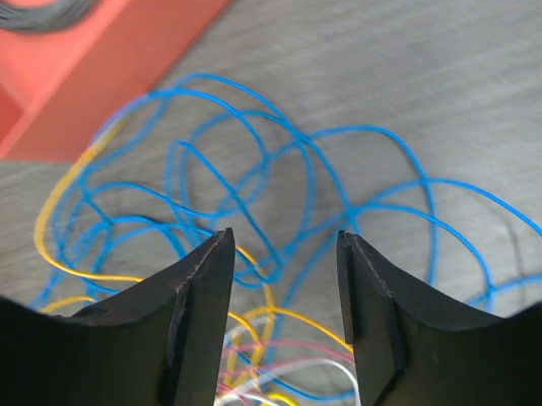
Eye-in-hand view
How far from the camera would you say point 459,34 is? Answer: The depth is 18.2 cm.
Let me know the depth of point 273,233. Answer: It's 20.6 cm away.
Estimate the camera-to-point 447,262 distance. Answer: That's 18.9 cm.
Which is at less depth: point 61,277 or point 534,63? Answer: Point 534,63, I think.
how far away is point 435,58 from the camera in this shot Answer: Somewhere near 18.5 cm.
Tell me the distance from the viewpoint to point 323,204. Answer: Maybe 20.0 cm.
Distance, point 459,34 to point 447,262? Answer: 11.0 cm
